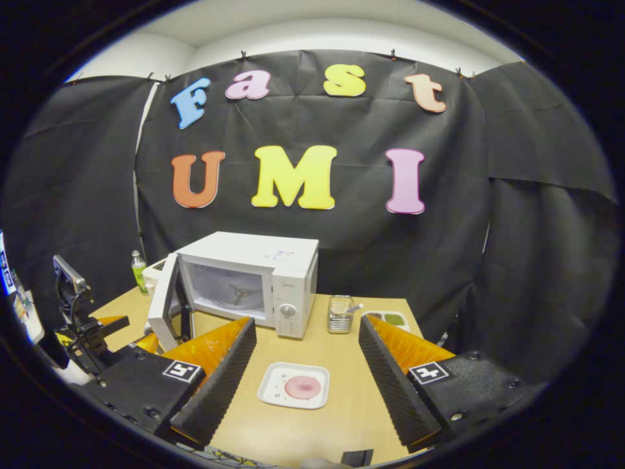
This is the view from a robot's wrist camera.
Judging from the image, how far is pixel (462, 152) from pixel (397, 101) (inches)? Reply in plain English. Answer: Roughly 14.7 inches.
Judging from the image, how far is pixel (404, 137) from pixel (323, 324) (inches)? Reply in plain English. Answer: Roughly 34.0 inches.
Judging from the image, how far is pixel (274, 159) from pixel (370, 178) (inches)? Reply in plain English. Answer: Roughly 16.4 inches.
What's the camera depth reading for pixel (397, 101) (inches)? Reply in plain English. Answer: I'd estimate 26.7 inches.
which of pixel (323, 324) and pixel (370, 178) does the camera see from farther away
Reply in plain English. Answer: Pixel (370, 178) is deeper.
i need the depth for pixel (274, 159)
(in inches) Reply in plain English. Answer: Roughly 33.0 inches.
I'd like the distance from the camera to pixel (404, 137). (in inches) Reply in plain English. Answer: Approximately 28.4 inches.
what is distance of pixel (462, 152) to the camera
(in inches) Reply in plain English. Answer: That's 26.2 inches.
